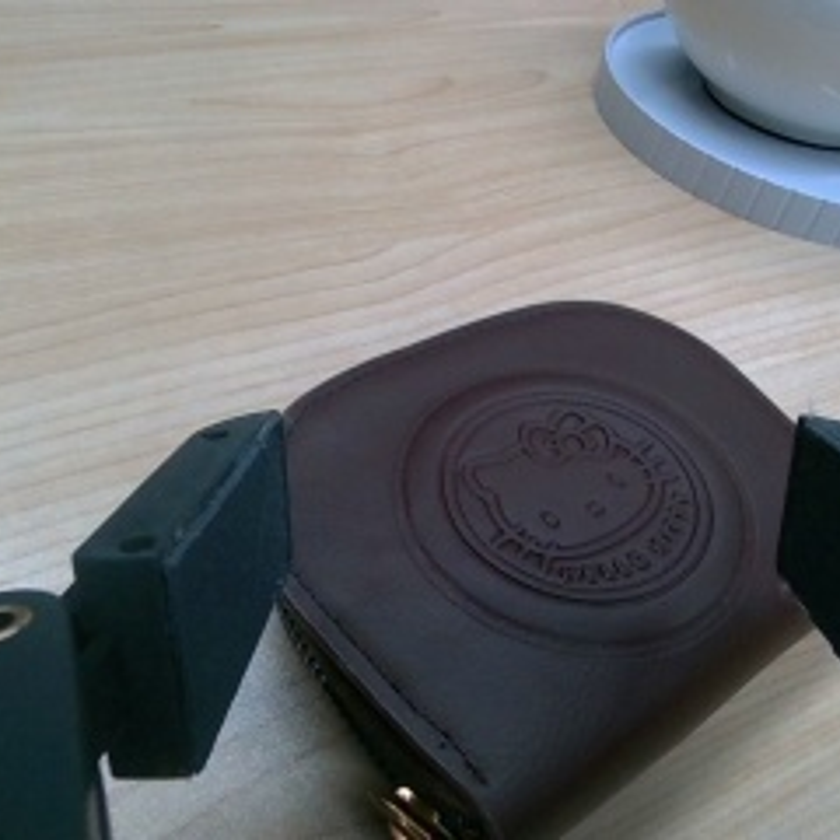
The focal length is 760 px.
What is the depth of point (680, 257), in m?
0.24
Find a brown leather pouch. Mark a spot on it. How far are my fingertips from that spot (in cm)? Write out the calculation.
Where the fingertips would meet: pixel (527, 471), depth: about 11.4 cm
Brown leather pouch: pixel (537, 603), depth: about 12.1 cm
Ahead = object depth - fingertip depth = 12.1 - 11.4 = 0.7 cm
Right of the fingertips: about 0.2 cm
Down from the fingertips: about 2.2 cm
Total distance = sqrt(ahead^2 + right^2 + down^2) = sqrt(0.7^2 + 0.2^2 + 2.2^2) = 2.3 cm
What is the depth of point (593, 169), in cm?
26.8
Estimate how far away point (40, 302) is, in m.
0.19
